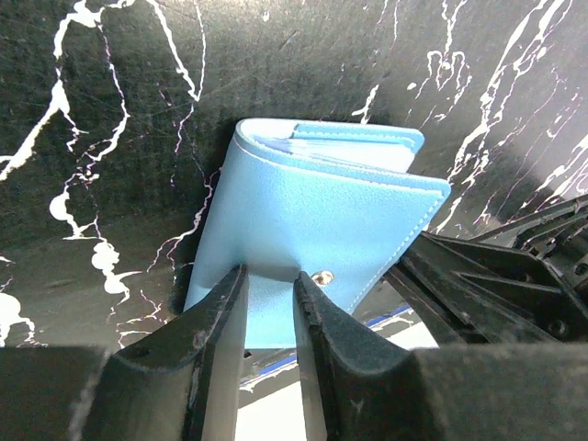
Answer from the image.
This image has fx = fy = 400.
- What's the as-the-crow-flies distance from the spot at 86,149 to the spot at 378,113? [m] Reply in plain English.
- Around 0.098 m.
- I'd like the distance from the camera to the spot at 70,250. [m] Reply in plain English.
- About 0.116 m.
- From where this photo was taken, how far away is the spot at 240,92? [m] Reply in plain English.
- Close to 0.109 m.
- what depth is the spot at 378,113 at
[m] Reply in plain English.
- Maybe 0.146 m.
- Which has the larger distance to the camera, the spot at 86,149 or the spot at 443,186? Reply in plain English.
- The spot at 443,186 is farther.
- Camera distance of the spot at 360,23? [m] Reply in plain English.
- I'd say 0.113 m.
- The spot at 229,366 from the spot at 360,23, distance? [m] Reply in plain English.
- It's about 0.102 m.
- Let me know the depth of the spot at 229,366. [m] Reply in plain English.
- About 0.105 m from the camera.
